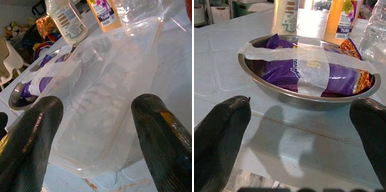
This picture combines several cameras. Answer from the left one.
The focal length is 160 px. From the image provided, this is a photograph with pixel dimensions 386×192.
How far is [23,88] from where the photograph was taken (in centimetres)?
28.9

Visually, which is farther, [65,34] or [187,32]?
[65,34]

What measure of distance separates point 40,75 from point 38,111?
20.5 cm

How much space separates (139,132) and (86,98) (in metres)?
0.130

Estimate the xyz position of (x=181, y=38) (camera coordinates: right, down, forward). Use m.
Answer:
(0.099, -0.068, 0.195)

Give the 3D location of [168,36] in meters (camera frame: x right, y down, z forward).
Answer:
(0.090, -0.075, 0.208)

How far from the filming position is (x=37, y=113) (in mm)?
75

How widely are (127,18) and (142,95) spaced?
0.178 m

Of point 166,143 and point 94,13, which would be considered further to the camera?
point 94,13

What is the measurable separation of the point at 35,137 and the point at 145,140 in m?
0.051

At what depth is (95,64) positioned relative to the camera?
0.246m

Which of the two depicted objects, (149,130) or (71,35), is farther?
(71,35)

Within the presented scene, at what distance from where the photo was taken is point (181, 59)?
0.172 metres

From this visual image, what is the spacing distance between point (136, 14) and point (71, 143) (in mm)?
190

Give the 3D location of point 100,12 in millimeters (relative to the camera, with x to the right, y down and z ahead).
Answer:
(7, -148, 283)

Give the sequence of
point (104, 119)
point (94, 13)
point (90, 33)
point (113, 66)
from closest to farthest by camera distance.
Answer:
point (104, 119)
point (113, 66)
point (94, 13)
point (90, 33)

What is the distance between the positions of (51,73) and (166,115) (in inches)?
8.00

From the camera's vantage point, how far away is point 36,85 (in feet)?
0.822

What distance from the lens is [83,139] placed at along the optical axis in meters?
0.166

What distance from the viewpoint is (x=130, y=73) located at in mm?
199

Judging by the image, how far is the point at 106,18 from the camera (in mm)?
286

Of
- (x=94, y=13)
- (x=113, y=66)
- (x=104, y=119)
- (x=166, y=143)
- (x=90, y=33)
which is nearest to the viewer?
(x=166, y=143)

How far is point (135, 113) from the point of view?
95 mm
